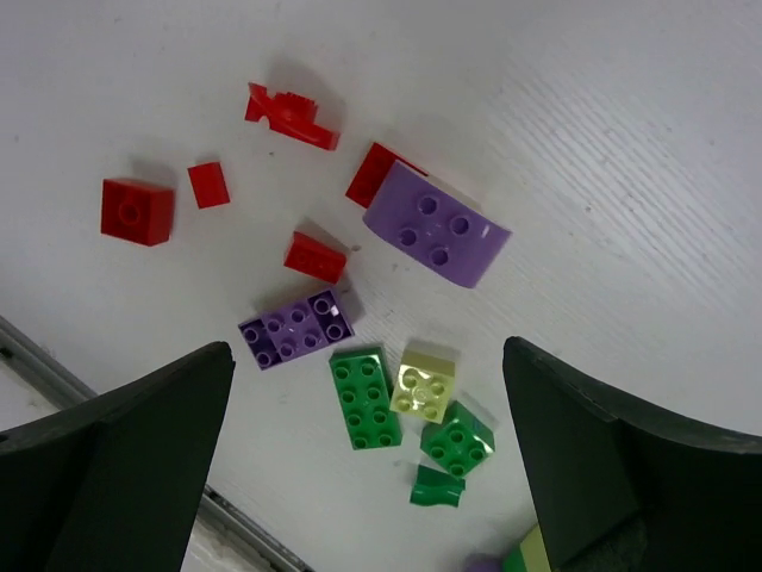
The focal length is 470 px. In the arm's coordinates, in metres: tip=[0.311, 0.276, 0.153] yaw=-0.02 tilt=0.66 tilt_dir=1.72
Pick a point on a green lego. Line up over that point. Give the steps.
Green lego: pixel (361, 375)
Going straight down, the gripper lands at: (403, 274)
Gap right in the image ≈ -0.025 m
Gap up in the image ≈ -0.062 m
Image right, in the arm's axes = (cos(yaw), sin(yaw)) = (cos(-0.02), sin(-0.02)) = (1.000, -0.020)
Image up, in the arm's axes = (-sin(yaw), cos(yaw)) = (0.020, 1.000)
Move = gap right × image right + gap up × image up = -0.025 × (1.000, -0.020) + (-0.062) × (0.020, 1.000) = (-0.026, -0.061) m
New position = tip + move = (0.311, 0.276) + (-0.026, -0.061) = (0.285, 0.215) m
Length of the move = √((-0.026)² + (-0.061)²) = 0.066 m
Already lined up (within 0.02 m)? 0.066 ≥ 0.02, so no
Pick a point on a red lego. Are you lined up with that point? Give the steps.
Red lego: pixel (289, 112)
Going straight down, the gripper lands at: (403, 274)
Gap right in the image ≈ -0.052 m
Gap up in the image ≈ 0.085 m
Image right, in the arm's axes = (cos(yaw), sin(yaw)) = (cos(-0.02), sin(-0.02)) = (1.000, -0.020)
Image up, in the arm's axes = (-sin(yaw), cos(yaw)) = (0.020, 1.000)
Move = gap right × image right + gap up × image up = -0.052 × (1.000, -0.020) + 0.085 × (0.020, 1.000) = (-0.050, 0.086) m
New position = tip + move = (0.311, 0.276) + (-0.050, 0.086) = (0.261, 0.362) m
Length of the move = √((-0.050)² + 0.086²) = 0.099 m
Lined up (within 0.02 m)? 0.099 ≥ 0.02, so no
